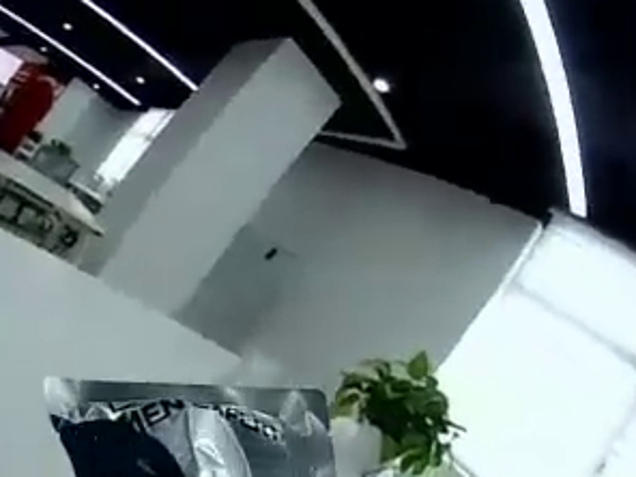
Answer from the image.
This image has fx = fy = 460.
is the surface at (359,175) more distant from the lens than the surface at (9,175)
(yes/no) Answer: Yes
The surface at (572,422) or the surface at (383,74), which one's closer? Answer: The surface at (572,422)
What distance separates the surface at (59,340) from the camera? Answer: 1.9ft
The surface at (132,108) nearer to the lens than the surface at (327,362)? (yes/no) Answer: No
